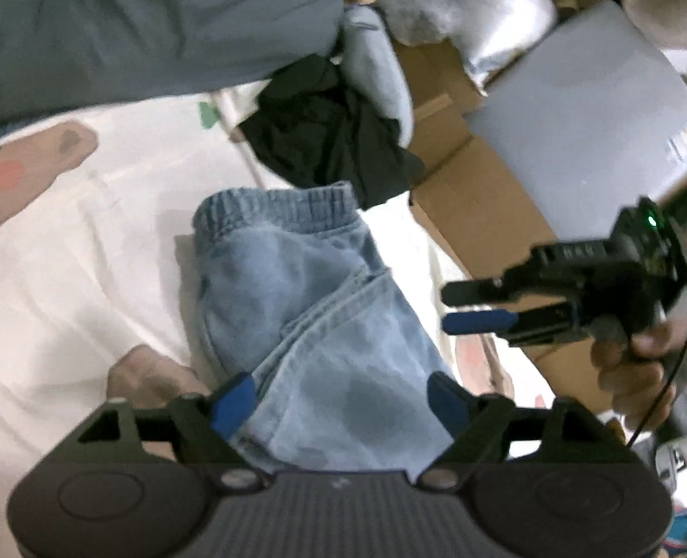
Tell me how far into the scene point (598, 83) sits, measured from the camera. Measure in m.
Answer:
It's about 0.502 m away.
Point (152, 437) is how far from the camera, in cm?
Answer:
Looks like 8.0 cm.
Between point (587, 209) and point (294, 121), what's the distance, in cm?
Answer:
About 66.2 cm apart.
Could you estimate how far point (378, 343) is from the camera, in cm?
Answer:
Around 30.8 cm.
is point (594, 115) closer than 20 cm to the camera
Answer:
no
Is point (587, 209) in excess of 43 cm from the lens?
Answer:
yes
